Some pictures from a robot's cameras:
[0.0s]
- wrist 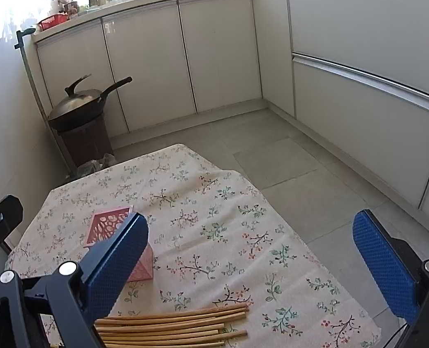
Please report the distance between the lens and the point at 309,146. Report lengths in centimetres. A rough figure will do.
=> approx. 110 cm
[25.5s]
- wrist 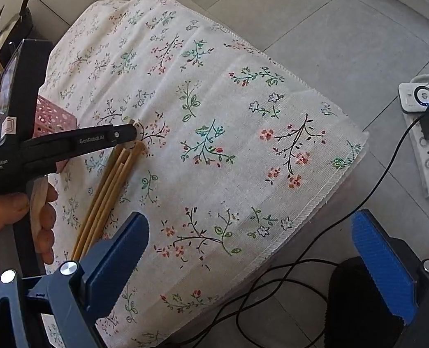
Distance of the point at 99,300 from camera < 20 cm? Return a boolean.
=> true
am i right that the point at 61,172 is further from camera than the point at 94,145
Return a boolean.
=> true
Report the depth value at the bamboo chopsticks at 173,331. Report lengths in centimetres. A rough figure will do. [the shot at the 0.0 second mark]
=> approx. 30 cm
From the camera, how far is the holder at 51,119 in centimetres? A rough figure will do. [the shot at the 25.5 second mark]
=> approx. 30 cm
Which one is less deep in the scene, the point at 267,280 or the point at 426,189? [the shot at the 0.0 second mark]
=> the point at 267,280
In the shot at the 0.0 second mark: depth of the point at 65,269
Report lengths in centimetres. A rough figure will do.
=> approx. 7 cm
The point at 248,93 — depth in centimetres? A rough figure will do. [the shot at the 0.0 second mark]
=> approx. 144 cm
